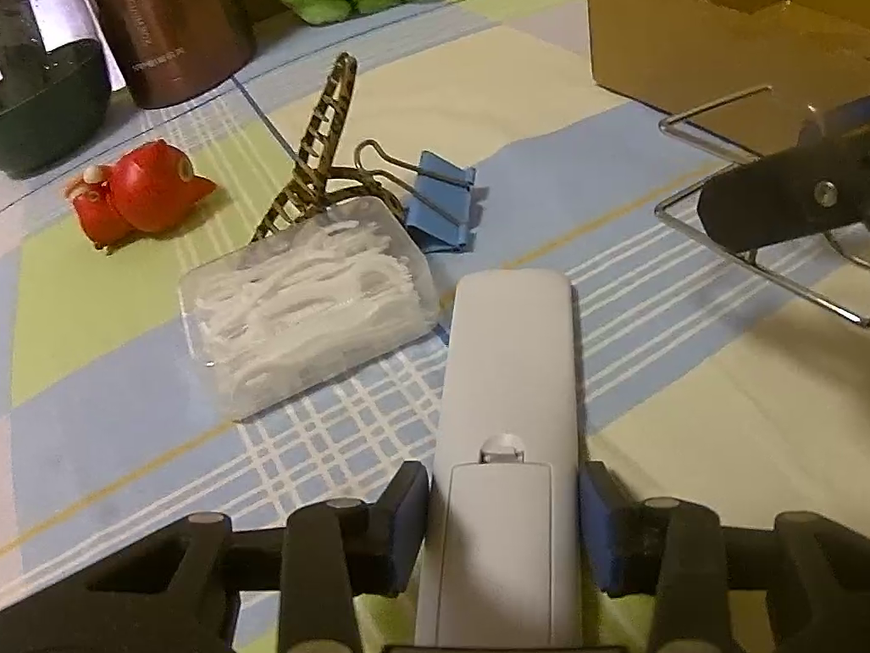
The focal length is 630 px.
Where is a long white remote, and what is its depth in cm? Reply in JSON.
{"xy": [511, 394], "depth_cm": 16.9}
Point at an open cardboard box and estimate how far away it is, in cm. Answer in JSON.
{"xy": [692, 30], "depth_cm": 24.5}
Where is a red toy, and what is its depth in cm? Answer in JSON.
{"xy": [137, 195], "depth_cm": 25.6}
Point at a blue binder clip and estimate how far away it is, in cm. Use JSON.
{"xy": [446, 199], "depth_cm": 24.5}
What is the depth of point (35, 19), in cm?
32.6
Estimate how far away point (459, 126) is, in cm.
30.8
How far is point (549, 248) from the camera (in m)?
0.24
